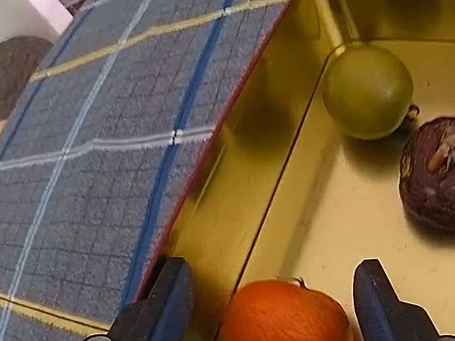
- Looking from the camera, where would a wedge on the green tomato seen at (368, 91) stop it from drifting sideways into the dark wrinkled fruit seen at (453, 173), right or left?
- right
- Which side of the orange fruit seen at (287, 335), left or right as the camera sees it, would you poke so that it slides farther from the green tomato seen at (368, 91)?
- right
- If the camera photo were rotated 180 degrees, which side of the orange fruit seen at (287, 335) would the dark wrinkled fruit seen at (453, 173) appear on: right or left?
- left
